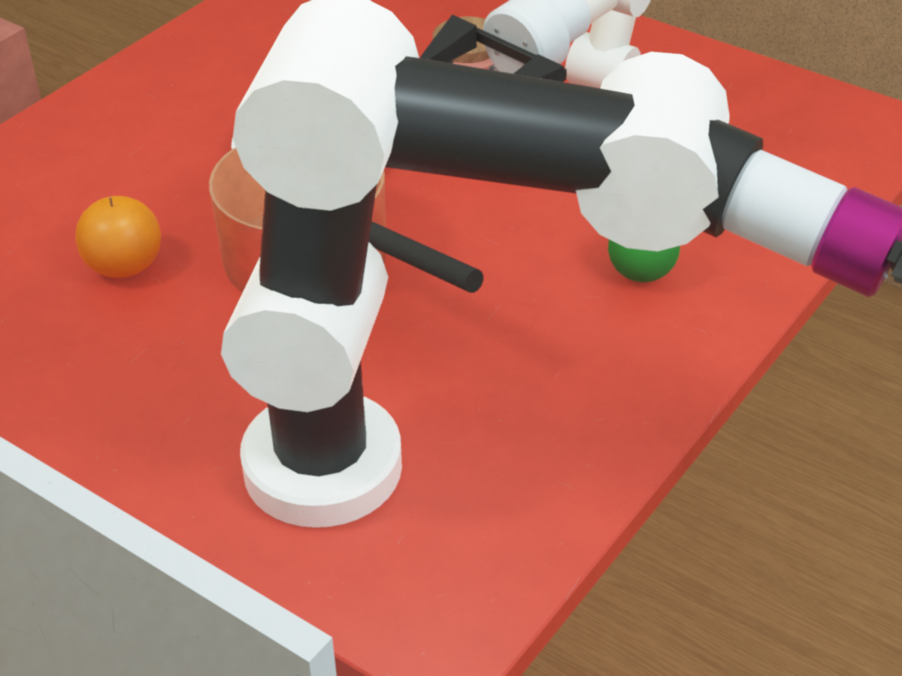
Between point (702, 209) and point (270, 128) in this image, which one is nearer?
point (270, 128)

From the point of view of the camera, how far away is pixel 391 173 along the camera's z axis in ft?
5.26

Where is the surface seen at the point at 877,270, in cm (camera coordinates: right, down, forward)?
(29.8, -4.7, 103.4)

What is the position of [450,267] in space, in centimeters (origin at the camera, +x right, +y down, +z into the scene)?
(0.0, -6.1, 129.4)

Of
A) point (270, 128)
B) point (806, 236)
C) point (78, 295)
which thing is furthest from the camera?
point (78, 295)

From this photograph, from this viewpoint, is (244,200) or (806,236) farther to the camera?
(244,200)

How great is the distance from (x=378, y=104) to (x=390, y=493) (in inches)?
15.71

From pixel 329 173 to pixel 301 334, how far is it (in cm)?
15.4

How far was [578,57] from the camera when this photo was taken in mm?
1573

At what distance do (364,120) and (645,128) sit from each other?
0.699ft

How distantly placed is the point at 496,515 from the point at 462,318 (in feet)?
0.83

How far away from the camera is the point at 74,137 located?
166.3 centimetres

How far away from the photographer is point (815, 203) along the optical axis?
3.438 feet

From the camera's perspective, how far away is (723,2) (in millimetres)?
2470

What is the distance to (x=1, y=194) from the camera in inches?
62.40

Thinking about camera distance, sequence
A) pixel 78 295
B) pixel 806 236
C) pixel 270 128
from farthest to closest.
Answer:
pixel 78 295
pixel 806 236
pixel 270 128

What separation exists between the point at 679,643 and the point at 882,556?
345mm

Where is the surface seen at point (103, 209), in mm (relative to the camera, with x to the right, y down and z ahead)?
(-337, -124, 1438)

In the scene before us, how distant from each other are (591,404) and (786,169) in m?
0.35

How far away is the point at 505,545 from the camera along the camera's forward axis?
121.5 centimetres

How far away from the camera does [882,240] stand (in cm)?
103.0

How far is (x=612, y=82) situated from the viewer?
112.1 centimetres
